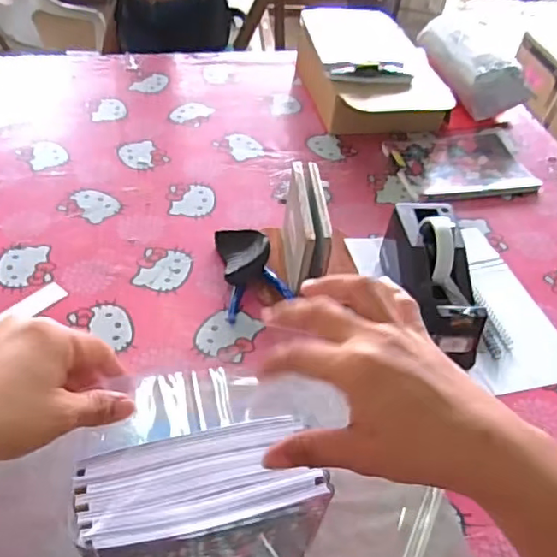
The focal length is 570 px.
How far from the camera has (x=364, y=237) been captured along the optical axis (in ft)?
2.750

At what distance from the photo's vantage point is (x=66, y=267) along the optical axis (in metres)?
0.746

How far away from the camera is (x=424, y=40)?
3.939 feet

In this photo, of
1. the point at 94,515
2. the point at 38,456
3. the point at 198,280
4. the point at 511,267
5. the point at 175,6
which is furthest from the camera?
the point at 175,6

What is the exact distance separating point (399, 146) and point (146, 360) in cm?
59.0

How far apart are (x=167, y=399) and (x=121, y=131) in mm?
544

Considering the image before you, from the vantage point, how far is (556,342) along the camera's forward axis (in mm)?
729

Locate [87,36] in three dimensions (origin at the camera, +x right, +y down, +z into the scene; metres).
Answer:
(-0.798, -1.000, 2.415)

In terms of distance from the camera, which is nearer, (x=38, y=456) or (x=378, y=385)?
(x=378, y=385)

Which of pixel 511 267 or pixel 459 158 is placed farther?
pixel 459 158

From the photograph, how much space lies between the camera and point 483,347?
702 mm

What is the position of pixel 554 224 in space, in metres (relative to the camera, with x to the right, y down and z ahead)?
(0.419, -0.079, 0.911)

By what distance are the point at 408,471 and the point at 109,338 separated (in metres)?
0.481

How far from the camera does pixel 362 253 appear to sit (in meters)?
0.811

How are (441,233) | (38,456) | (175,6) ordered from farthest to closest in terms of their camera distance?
1. (175,6)
2. (441,233)
3. (38,456)

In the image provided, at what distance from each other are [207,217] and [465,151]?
18.70 inches

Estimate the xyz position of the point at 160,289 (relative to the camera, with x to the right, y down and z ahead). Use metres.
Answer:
(-0.154, 0.016, 0.735)

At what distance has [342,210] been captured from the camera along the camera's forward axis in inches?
35.14

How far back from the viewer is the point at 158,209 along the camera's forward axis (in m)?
0.847

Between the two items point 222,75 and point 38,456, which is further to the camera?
point 222,75

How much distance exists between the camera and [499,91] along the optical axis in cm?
107.6

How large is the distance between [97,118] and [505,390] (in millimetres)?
785

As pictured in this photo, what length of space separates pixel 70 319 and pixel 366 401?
50.2cm
